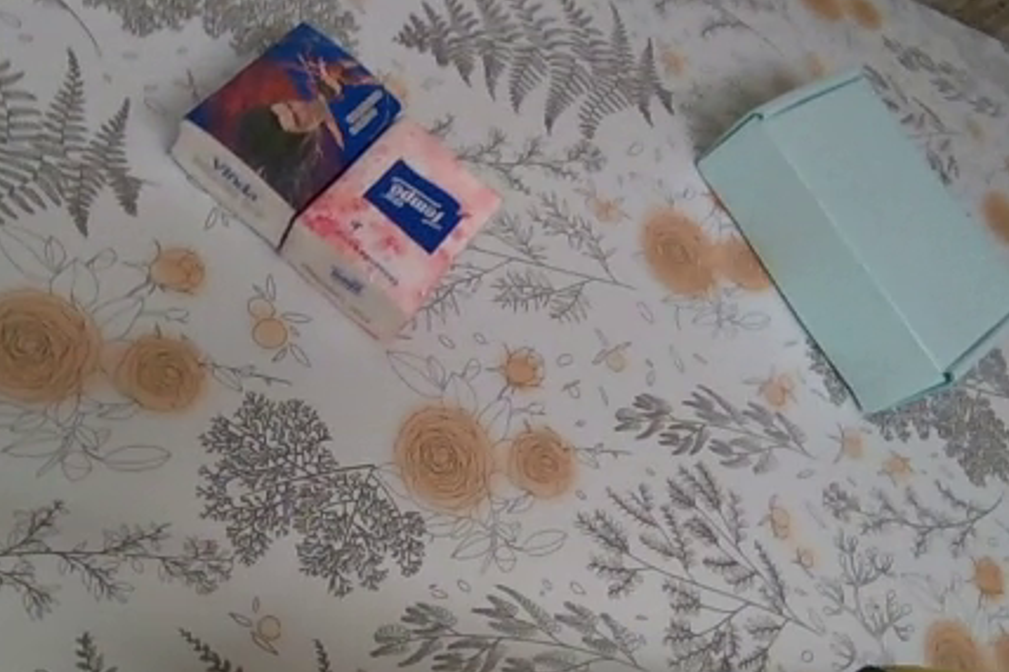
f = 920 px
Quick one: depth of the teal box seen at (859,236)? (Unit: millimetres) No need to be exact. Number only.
419
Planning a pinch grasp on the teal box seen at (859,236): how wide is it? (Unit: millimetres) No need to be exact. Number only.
152
